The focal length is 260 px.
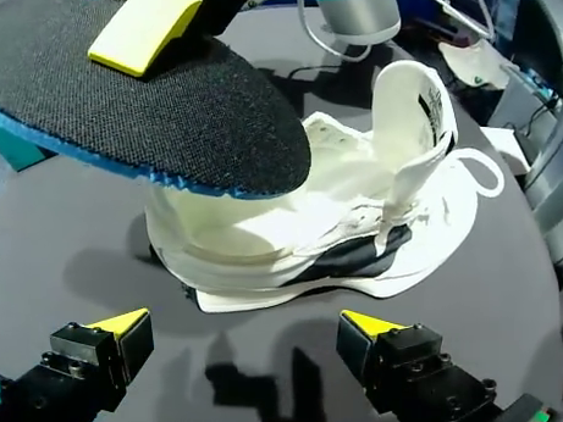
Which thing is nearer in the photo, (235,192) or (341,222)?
(235,192)

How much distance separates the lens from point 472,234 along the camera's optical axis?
238 mm

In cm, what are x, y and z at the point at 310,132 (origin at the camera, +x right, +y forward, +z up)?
(1.9, 15.4, 4.9)

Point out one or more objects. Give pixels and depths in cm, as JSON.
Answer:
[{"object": "tongue", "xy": [418, 101], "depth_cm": 11.0}]

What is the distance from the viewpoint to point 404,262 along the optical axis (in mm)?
183

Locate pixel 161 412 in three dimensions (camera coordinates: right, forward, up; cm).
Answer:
(-9.7, 15.1, -17.1)

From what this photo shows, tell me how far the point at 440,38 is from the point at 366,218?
3.83 meters

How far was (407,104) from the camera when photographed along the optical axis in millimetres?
117

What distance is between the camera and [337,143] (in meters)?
0.16

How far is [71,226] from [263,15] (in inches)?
31.10

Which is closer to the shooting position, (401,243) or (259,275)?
(259,275)

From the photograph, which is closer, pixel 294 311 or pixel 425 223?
pixel 425 223

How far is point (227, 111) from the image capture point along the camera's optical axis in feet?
0.28

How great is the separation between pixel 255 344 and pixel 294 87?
1.204ft

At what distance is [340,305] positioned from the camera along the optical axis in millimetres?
206

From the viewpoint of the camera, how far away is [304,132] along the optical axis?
0.12 metres

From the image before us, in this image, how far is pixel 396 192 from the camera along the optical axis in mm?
124

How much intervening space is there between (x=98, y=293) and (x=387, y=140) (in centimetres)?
29.1
